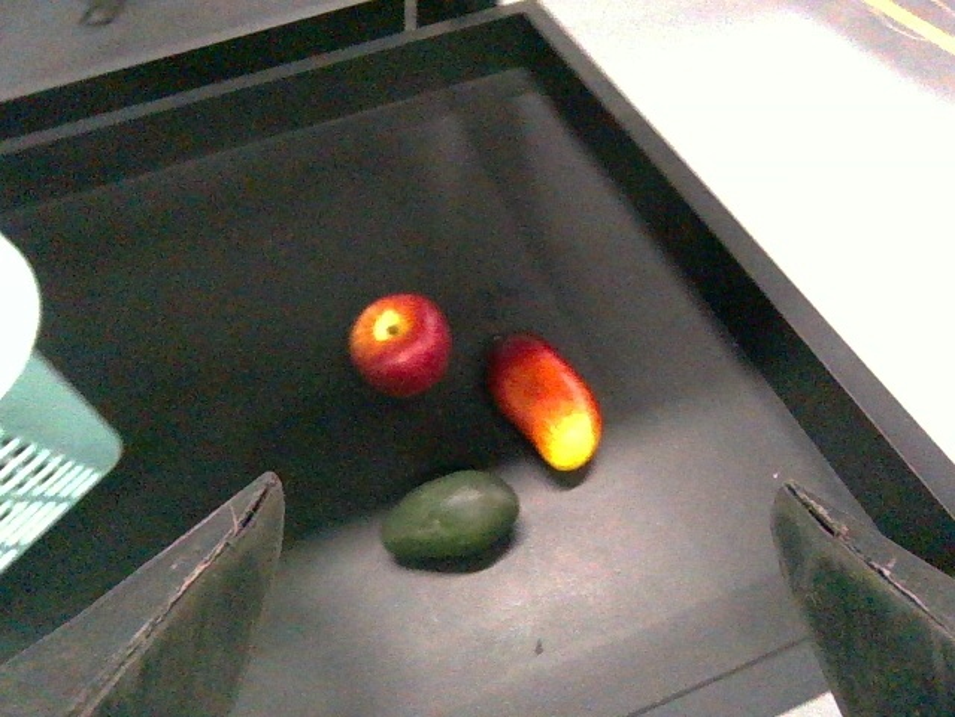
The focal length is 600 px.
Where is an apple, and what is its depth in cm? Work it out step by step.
Position in the image: (399, 344)
Opposite edges: (400, 293), (400, 396)
Size in the image = 396 − 293 = 103 px
Actual size ≈ 8.3 cm
Depth = focal length × actual size ÷ size in the image = 600 × 8.3 ÷ 103 = 48.3 cm
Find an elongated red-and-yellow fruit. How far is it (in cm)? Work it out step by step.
Position in the image: (545, 401)
Opposite edges: (515, 425), (575, 372)
Size in the image = √((575 − 515)² + (425 − 372)²) = 80 px
Actual size ≈ 6.1 cm
Depth = focal length × actual size ÷ size in the image = 600 × 6.1 ÷ 80 = 45.8 cm
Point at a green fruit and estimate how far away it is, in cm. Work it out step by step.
Position in the image: (451, 516)
Opposite edges: (385, 519), (518, 509)
Size in the image = √((518 − 385)² + (519 − 509)²) = 133 px
Actual size ≈ 8.9 cm
Depth = focal length × actual size ÷ size in the image = 600 × 8.9 ÷ 133 = 40.2 cm
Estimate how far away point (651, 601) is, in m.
0.383
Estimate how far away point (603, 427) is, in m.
0.465
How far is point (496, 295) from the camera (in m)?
0.565
